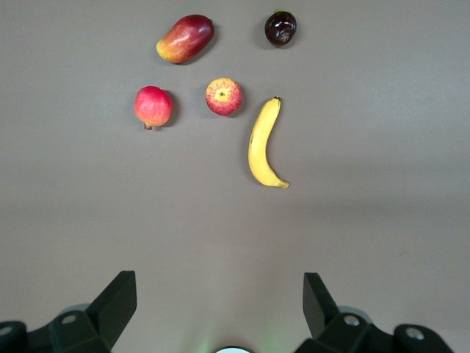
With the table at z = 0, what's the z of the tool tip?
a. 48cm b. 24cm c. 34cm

a

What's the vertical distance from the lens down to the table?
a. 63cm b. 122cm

a

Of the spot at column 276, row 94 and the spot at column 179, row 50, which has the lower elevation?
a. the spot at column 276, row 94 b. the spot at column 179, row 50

a

